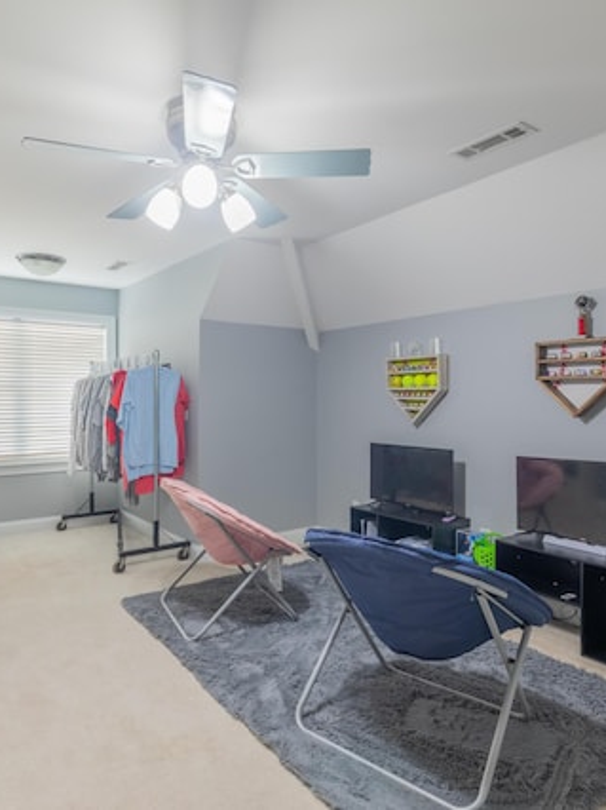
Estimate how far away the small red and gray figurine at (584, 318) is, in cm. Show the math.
Edge pixels: (586, 295), (581, 337)
Actual size ≈ 23.8 cm
Apparent size = √((586 − 581)² + (337 − 295)²) = 42 px
Focal length ≈ 560 px
Depth = focal length × actual size ÷ apparent size = 560 × 23.8 ÷ 42 = 317.3 cm
